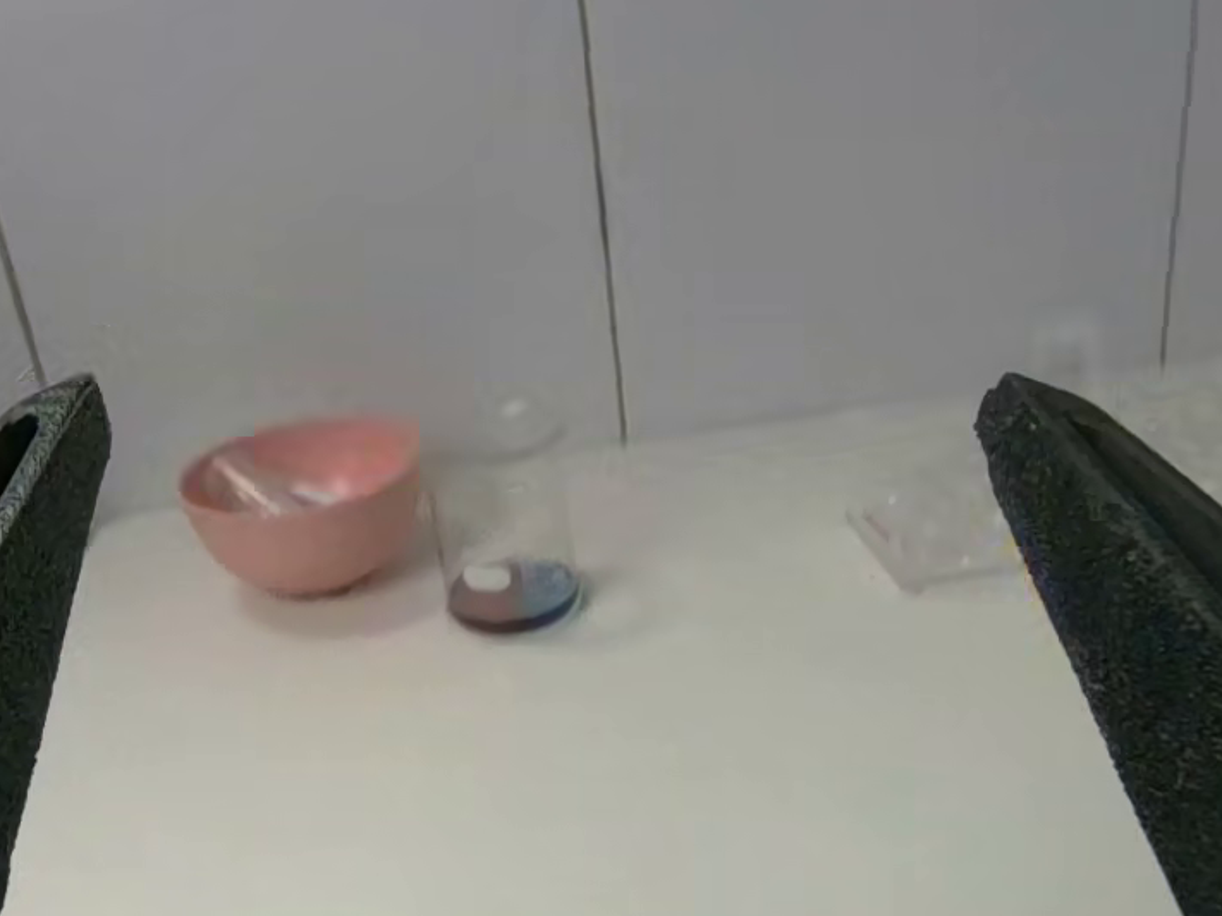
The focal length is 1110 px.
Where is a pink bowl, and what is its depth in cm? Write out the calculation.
Pixel: (301, 519)
Edges: (192, 528), (424, 489)
Apparent size = sqrt((424 - 192)**2 + (528 - 489)**2) = 235 px
Real size ~ 13.3 cm
Depth = focal length * real size / apparent size = 1110 * 13.3 / 235 = 62.8 cm
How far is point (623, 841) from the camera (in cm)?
44.2
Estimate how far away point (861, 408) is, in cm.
79.0
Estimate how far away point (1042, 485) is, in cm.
11.1
